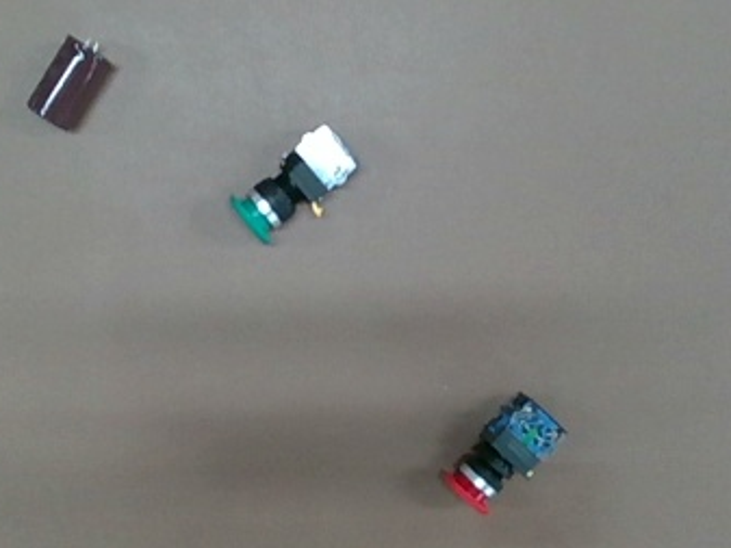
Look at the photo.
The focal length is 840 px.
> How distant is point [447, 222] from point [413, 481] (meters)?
0.177m
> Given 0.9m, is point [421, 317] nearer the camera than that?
yep
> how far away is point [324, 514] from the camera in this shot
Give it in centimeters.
56.8cm
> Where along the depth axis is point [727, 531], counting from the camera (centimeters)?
59.3cm
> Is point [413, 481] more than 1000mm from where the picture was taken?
nope
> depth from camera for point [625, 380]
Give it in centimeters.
57.4cm
